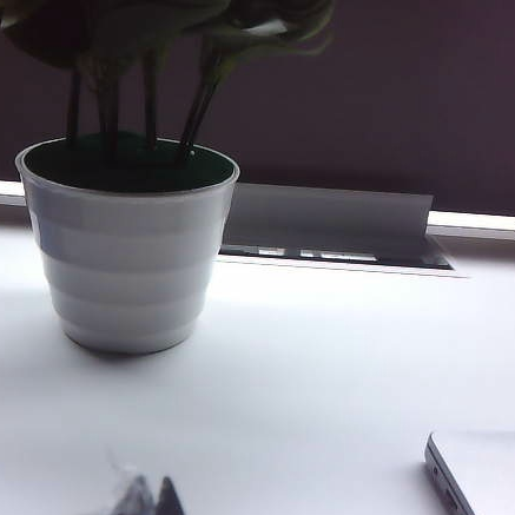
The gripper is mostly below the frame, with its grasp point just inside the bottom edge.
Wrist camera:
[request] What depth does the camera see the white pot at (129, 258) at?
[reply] approx. 14 in
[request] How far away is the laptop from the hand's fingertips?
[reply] approx. 10 in
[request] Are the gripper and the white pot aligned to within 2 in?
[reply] no
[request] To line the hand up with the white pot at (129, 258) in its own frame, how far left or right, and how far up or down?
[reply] 2 in left, then 3 in down
